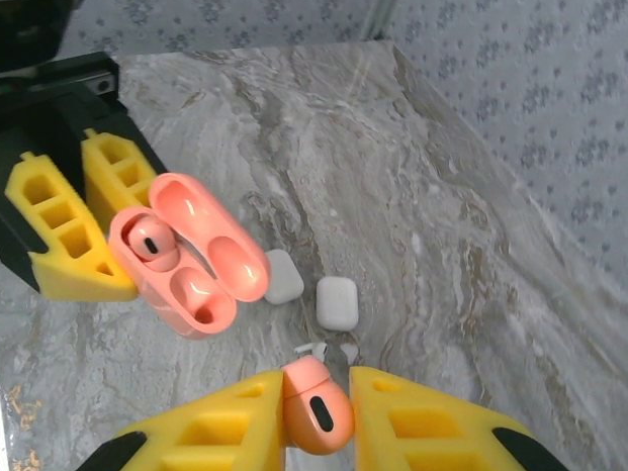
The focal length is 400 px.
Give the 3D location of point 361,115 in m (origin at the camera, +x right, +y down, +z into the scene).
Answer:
(0.077, -0.193, 0.637)

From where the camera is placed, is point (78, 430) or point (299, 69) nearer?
point (78, 430)

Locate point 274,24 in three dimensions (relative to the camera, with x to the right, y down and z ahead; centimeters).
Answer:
(-7.4, -39.5, 73.7)

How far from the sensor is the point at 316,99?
0.632m

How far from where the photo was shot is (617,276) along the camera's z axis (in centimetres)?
56.7

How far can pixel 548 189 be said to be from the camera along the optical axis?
62.2 centimetres

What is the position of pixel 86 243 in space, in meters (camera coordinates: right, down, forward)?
(-0.090, 0.003, 0.155)

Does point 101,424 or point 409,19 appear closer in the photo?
point 101,424

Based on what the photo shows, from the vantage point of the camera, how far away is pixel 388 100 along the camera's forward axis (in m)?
0.681

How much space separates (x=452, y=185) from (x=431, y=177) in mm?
35

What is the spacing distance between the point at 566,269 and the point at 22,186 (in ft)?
2.032

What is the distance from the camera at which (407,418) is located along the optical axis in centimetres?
7.1

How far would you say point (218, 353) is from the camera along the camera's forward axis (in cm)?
37.3

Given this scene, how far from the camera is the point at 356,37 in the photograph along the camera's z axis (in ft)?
2.796

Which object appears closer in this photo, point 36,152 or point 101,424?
point 36,152

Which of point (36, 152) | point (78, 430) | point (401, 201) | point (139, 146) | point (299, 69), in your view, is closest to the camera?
point (36, 152)

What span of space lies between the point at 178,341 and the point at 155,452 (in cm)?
33.5

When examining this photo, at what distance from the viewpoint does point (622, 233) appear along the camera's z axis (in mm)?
548

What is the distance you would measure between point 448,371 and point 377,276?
0.128 m

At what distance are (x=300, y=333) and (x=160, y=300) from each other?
0.267 meters

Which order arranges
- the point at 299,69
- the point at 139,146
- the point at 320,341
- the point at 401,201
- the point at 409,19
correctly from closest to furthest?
the point at 139,146 < the point at 320,341 < the point at 401,201 < the point at 299,69 < the point at 409,19

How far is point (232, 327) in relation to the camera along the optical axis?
390 mm

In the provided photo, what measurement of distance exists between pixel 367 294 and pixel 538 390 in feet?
0.706
